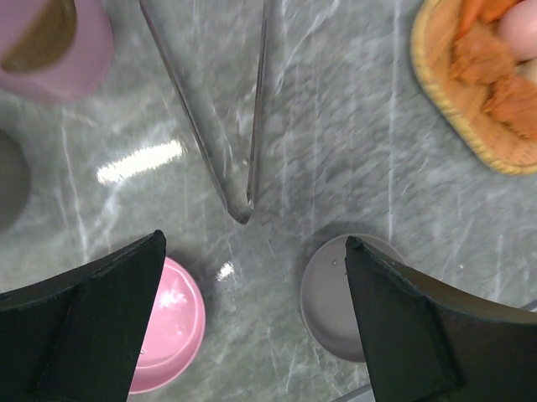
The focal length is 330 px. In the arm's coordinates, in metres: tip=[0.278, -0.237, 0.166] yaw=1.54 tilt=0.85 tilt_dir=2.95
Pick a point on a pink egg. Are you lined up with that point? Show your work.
Pink egg: pixel (517, 29)
Where the gripper would land, going straight down: (232, 215)
Error right in the picture ≈ 0.235 m
Error up in the picture ≈ 0.162 m
Picture right, in the arm's axes = (cos(yaw), sin(yaw)) = (cos(1.54), sin(1.54)) = (0.031, 1.000)
Picture up, in the arm's axes = (-sin(yaw), cos(yaw)) = (-1.000, 0.031)
Move = error right × picture right + error up × picture up = 0.235 × (0.031, 1.000) + 0.162 × (-1.000, 0.031) = (-0.155, 0.240) m
New position = tip + move = (0.278, -0.237) + (-0.155, 0.240) = (0.123, 0.003) m
Distance to move = √((-0.155)² + 0.240²) = 0.286 m
Lined up (within 0.02 m)? 0.286 ≥ 0.02, so no
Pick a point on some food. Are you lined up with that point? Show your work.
Food: pixel (483, 60)
Where the gripper would land, going straight down: (232, 215)
Error right in the picture ≈ 0.207 m
Error up in the picture ≈ 0.135 m
Picture right, in the arm's axes = (cos(yaw), sin(yaw)) = (cos(1.54), sin(1.54)) = (0.031, 1.000)
Picture up, in the arm's axes = (-sin(yaw), cos(yaw)) = (-1.000, 0.031)
Move = error right × picture right + error up × picture up = 0.207 × (0.031, 1.000) + 0.135 × (-1.000, 0.031) = (-0.129, 0.211) m
New position = tip + move = (0.278, -0.237) + (-0.129, 0.211) = (0.149, -0.026) m
Distance to move = √((-0.129)² + 0.211²) = 0.247 m
Lined up (within 0.02 m)? 0.247 ≥ 0.02, so no
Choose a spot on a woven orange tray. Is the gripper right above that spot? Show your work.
Woven orange tray: pixel (508, 154)
Where the gripper would land, going straight down: (232, 215)
Error right in the picture ≈ 0.261 m
Error up in the picture ≈ 0.061 m
Picture right, in the arm's axes = (cos(yaw), sin(yaw)) = (cos(1.54), sin(1.54)) = (0.031, 1.000)
Picture up, in the arm's axes = (-sin(yaw), cos(yaw)) = (-1.000, 0.031)
Move = error right × picture right + error up × picture up = 0.261 × (0.031, 1.000) + 0.061 × (-1.000, 0.031) = (-0.053, 0.263) m
New position = tip + move = (0.278, -0.237) + (-0.053, 0.263) = (0.225, 0.026) m
Distance to move = √((-0.053)² + 0.263²) = 0.268 m
Lined up (within 0.02 m)? 0.268 ≥ 0.02, so no
